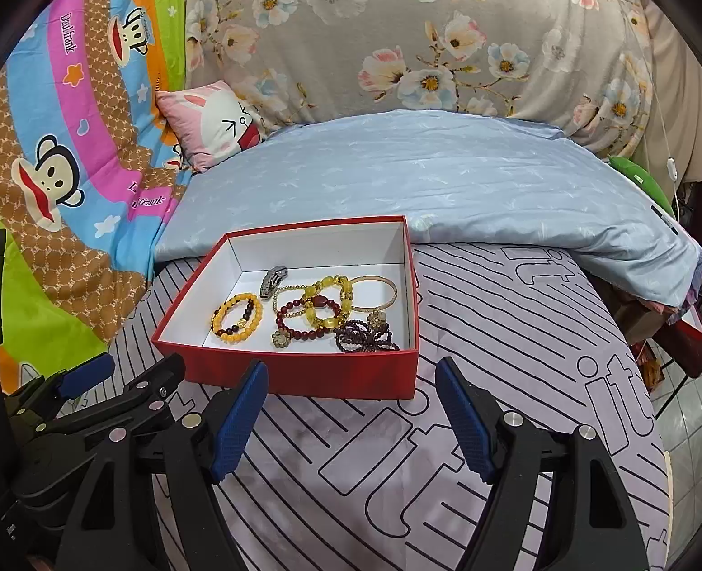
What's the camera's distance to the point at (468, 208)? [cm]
35.9 cm
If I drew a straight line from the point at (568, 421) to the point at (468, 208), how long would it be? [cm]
29.8 cm
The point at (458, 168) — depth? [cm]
49.1 cm
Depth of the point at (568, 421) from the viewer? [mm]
156 mm
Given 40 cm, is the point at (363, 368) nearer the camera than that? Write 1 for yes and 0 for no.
1
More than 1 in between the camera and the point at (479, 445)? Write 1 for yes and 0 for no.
1
